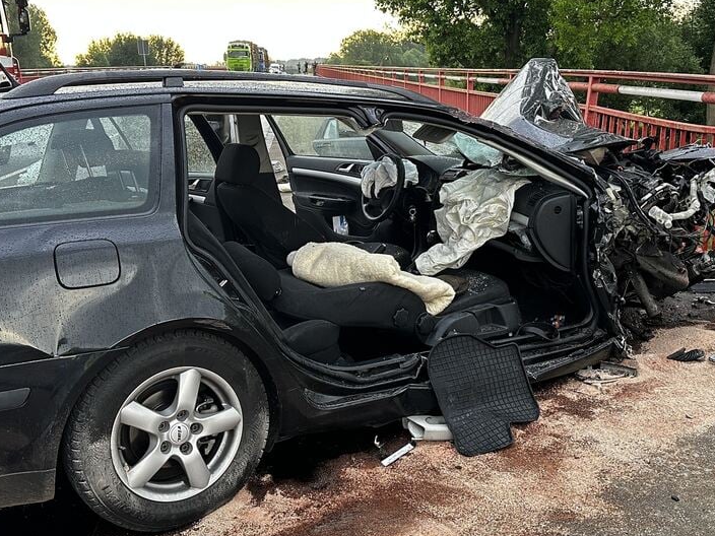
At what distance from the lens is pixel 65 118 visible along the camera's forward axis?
9.40 ft

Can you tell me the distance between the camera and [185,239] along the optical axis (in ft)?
9.51

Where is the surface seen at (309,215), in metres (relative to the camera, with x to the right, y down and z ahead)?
(-0.30, -0.32, 4.85)

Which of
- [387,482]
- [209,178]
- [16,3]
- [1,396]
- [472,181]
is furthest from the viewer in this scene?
[16,3]

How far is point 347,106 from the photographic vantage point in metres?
3.34

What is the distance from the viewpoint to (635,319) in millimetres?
4681

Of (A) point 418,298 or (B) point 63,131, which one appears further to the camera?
(A) point 418,298

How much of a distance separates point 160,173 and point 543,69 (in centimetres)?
279

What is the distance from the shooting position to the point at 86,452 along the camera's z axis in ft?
8.97

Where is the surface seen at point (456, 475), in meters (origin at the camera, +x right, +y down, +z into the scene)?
(0.41, 0.86, 3.24)

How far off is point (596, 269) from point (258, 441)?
1.92 metres

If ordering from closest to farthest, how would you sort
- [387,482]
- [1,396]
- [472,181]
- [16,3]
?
[1,396]
[387,482]
[472,181]
[16,3]

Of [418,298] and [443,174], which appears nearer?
[418,298]

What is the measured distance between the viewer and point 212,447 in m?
3.03

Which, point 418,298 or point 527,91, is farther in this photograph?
point 527,91

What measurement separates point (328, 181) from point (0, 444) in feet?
12.6

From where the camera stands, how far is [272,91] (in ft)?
10.4

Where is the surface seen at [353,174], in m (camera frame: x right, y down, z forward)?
(-0.03, -0.71, 5.93)

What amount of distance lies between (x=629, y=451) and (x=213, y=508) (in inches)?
69.8

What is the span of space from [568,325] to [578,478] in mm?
1093

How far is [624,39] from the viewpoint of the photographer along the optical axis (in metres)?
23.1

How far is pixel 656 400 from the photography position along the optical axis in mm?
3879

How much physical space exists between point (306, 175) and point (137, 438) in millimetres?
3756
